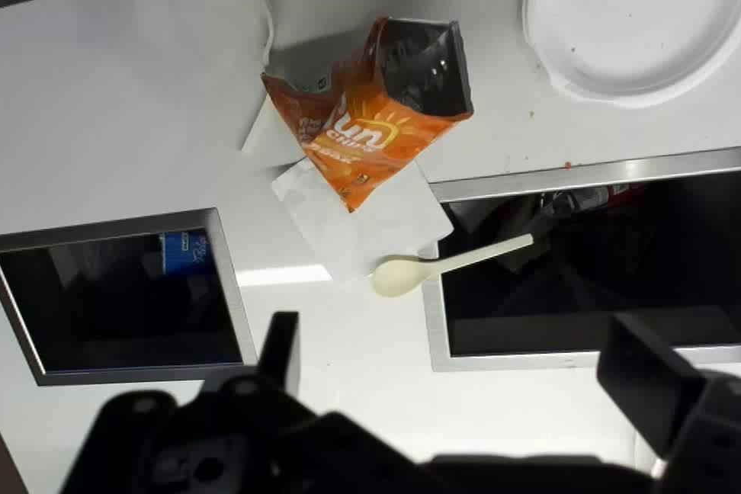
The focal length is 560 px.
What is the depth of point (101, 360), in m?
0.648
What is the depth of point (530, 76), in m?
0.427
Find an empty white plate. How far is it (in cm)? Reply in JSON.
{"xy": [636, 45], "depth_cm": 40.1}
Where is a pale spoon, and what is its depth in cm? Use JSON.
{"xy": [397, 279], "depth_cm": 51.0}
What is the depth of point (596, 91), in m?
0.411
